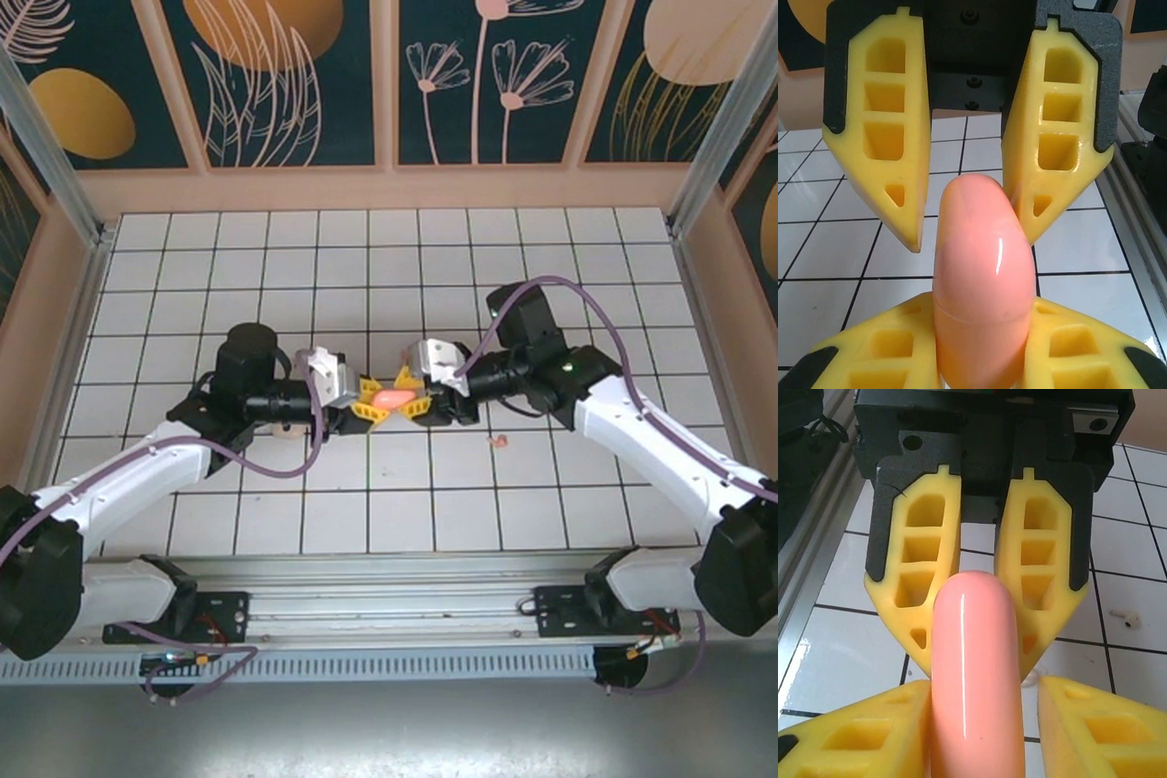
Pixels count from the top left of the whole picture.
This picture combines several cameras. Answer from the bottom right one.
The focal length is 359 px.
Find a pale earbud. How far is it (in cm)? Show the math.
Position in the image: (1129, 616)
Edges: (1109, 613), (1140, 621)
Apparent size = √((1140 − 1109)² + (621 − 613)²) = 32 px
True size ≈ 3.4 cm
Distance = focal length × true size / apparent size = 359 × 3.4 / 32 = 38.1 cm
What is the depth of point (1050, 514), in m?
0.111
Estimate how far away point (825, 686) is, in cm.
30.3
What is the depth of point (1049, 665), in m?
0.349
